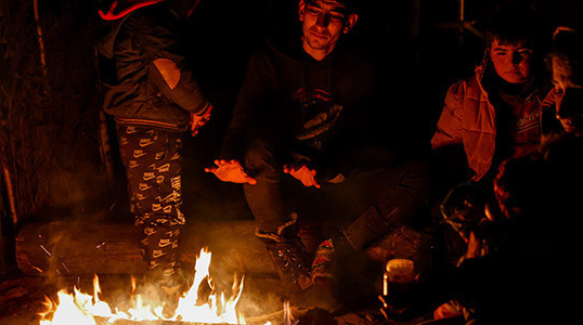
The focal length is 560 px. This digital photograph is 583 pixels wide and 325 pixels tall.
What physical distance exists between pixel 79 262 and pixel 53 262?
22cm

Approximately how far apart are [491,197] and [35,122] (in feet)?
14.7

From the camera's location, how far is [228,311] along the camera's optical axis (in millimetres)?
3801

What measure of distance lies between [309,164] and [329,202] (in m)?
0.66

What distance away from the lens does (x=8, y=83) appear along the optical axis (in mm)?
4952

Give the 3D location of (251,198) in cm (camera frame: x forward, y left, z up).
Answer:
(442, 30, -28)

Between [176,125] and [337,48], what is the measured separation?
144 cm

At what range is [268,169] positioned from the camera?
435cm

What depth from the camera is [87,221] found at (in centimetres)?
518

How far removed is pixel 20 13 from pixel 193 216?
2.37m

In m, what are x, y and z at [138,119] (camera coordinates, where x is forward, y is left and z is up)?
(4.26, 1.12, 0.32)

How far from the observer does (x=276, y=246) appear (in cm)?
446

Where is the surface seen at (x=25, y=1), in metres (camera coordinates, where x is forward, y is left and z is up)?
(5.26, 2.37, 1.45)

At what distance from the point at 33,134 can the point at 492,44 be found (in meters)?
4.14

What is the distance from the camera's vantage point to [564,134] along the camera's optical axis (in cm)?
193

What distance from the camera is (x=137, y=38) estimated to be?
4.00 meters

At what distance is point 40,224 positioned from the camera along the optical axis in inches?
203

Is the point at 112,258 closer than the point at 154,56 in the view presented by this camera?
No

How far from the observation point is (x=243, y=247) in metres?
4.93

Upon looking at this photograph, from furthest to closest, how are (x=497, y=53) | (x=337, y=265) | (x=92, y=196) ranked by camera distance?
(x=92, y=196)
(x=337, y=265)
(x=497, y=53)

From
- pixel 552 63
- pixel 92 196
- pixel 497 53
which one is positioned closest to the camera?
pixel 552 63

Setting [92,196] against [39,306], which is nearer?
[39,306]

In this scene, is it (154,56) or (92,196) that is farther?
(92,196)
